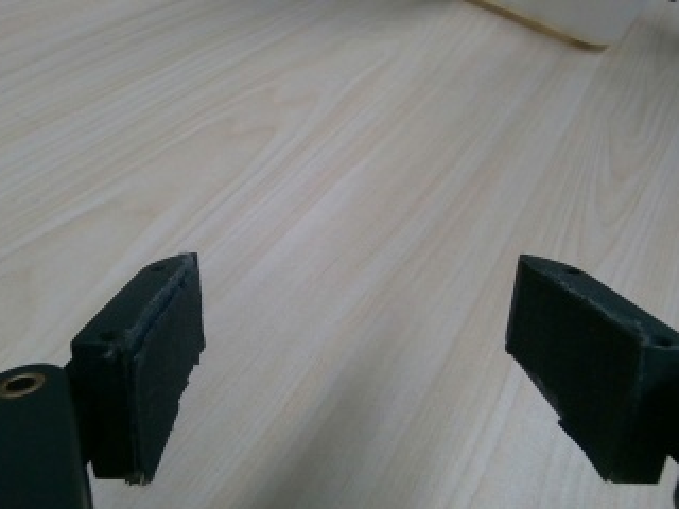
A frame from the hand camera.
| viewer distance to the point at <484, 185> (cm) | 24.3 |
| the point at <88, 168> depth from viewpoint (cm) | 20.5 |
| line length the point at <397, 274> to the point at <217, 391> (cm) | 8.8 |
